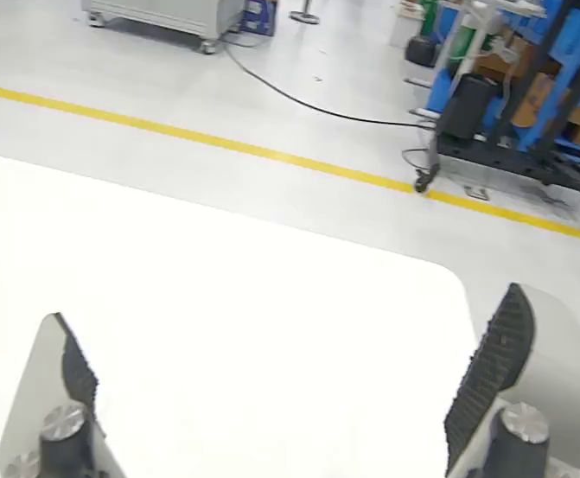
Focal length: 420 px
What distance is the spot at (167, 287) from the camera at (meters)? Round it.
Around 0.36 meters.
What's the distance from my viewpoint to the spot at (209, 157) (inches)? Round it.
79 inches.
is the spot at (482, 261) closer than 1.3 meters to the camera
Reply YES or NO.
NO
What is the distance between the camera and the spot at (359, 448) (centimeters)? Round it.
28 centimeters from the camera.
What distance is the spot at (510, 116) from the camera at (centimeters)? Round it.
The spot at (510, 116) sits about 215 centimeters away.
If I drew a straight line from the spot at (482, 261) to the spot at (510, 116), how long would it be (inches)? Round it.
I'd say 34 inches.
